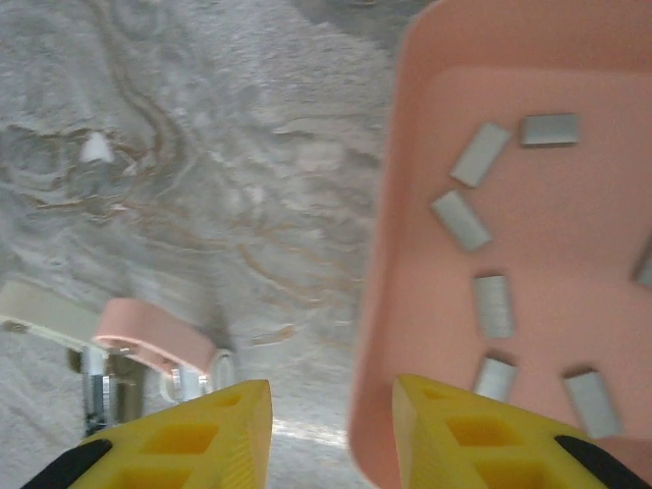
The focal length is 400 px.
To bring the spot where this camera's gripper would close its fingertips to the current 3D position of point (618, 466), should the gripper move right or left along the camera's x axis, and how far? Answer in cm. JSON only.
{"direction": "right", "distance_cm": 4.0}

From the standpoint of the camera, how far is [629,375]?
6.29 inches

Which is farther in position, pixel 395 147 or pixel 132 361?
pixel 132 361

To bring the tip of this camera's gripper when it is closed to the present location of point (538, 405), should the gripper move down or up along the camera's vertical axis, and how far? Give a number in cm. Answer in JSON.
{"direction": "down", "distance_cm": 3.3}

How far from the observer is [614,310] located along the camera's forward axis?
0.529 feet

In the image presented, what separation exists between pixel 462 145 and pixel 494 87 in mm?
28

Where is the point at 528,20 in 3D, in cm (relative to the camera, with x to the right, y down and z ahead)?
(7.2, -8.0, 14.1)

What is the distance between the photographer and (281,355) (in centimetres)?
19.9

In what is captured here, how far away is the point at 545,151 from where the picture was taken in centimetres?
16.8

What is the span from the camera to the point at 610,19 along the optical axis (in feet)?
0.446

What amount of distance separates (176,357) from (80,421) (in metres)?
0.121

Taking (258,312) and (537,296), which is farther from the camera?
(258,312)

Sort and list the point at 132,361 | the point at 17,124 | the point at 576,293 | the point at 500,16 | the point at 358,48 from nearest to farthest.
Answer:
the point at 500,16, the point at 576,293, the point at 358,48, the point at 132,361, the point at 17,124

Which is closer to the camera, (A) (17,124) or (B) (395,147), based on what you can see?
(B) (395,147)

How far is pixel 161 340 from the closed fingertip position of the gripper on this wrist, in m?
0.088

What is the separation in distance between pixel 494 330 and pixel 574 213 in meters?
0.059

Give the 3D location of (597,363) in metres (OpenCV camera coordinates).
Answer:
(0.112, 0.049, 0.163)

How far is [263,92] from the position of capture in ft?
0.661

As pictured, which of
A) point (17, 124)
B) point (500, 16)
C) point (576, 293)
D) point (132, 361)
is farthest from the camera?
point (17, 124)

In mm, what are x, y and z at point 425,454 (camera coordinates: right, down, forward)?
(16, 35, 66)

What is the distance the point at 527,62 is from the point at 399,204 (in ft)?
0.257

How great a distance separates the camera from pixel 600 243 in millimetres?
163

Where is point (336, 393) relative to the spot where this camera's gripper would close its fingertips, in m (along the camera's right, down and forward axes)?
(0.003, 0.037, 0.099)

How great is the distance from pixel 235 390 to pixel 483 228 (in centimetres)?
12.7

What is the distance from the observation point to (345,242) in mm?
191

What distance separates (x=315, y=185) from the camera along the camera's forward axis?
7.67 inches

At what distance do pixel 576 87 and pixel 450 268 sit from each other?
0.092m
